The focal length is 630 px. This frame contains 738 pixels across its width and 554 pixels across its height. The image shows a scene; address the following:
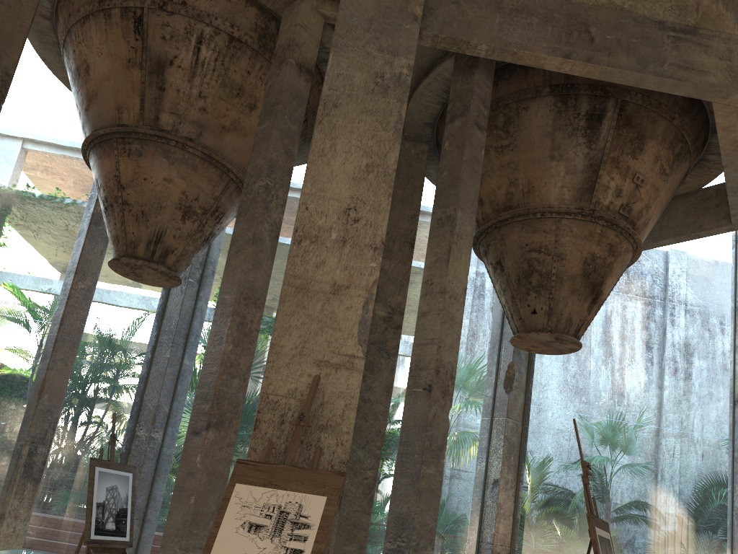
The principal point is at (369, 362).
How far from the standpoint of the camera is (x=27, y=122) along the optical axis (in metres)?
21.2

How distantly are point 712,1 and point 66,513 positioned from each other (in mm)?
34773

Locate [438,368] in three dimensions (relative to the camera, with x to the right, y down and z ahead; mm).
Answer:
(619, 56, 5634)

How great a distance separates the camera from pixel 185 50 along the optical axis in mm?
6537

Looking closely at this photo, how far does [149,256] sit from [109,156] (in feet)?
3.73

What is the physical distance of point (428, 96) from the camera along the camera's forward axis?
762 cm

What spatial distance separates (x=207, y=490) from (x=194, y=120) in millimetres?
3945

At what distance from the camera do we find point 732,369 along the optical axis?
139 feet

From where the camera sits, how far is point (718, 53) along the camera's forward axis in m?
6.01

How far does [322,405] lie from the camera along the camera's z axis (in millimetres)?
4031

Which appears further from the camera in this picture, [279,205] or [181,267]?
[181,267]

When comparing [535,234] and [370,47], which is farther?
[535,234]

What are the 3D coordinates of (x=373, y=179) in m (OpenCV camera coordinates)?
(0.03, -1.28, 4.44)

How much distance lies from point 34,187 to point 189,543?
42.2m

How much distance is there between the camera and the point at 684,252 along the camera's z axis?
165 ft

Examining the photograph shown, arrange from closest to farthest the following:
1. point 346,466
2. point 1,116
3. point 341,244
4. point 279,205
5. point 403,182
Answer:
point 346,466 → point 341,244 → point 279,205 → point 403,182 → point 1,116

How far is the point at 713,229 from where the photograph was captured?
8.28m

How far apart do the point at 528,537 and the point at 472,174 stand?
132 feet

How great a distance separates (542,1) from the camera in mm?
5991

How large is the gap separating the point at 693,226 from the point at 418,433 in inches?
216

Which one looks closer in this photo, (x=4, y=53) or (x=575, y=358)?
(x=4, y=53)

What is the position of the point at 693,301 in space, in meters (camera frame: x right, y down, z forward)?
(26.11, -4.89, 50.93)

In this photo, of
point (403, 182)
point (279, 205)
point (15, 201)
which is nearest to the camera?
point (279, 205)
